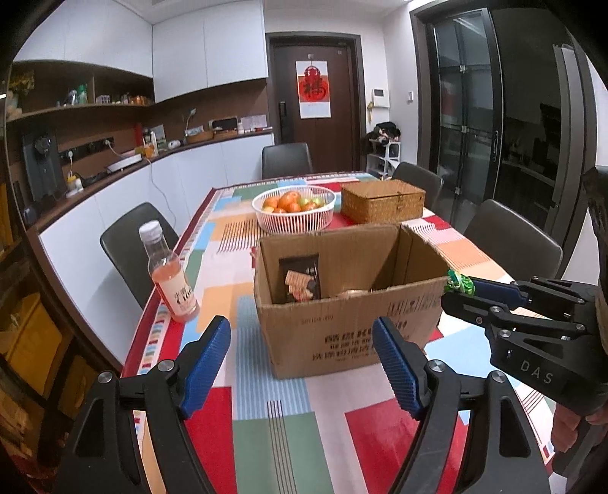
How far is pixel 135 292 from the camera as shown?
656 millimetres

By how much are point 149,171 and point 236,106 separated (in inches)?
43.09

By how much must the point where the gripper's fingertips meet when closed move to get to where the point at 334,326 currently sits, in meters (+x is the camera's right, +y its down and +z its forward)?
(0.036, 0.037, 0.109)

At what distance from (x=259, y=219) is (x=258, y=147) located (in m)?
1.46

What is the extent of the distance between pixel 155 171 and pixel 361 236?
5.290 ft

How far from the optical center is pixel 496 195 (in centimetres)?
112.2

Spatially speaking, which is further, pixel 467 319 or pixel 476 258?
pixel 476 258

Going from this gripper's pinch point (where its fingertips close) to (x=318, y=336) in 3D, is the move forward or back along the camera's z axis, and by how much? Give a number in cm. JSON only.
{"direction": "forward", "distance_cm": 11.6}

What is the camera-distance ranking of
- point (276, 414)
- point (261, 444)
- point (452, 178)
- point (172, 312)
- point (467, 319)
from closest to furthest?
point (467, 319), point (261, 444), point (276, 414), point (172, 312), point (452, 178)

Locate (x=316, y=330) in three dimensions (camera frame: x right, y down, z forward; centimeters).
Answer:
(1.6, 7.6, 23.9)

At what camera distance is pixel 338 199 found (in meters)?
0.87

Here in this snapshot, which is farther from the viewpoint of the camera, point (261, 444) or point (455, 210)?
point (455, 210)

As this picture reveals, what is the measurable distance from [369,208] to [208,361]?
609 millimetres

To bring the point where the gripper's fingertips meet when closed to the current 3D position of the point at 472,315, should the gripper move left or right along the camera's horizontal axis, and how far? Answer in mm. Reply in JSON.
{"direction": "right", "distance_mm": 110}

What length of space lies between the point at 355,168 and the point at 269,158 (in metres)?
1.20

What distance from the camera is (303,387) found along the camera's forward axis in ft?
0.95

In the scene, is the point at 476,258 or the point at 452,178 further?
the point at 452,178

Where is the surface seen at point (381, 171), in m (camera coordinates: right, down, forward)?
(0.818, -0.888, 2.167)

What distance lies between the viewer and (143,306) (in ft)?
2.20

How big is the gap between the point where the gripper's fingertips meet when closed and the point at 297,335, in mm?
120

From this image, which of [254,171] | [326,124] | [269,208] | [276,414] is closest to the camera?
[276,414]

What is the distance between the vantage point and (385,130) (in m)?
1.99

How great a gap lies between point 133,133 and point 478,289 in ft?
8.22

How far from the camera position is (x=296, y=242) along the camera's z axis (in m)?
0.34

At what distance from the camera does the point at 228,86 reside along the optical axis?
66.14 inches

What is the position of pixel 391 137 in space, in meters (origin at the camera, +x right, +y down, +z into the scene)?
(0.893, -1.197, 1.969)

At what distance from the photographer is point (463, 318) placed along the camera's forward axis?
0.12 m
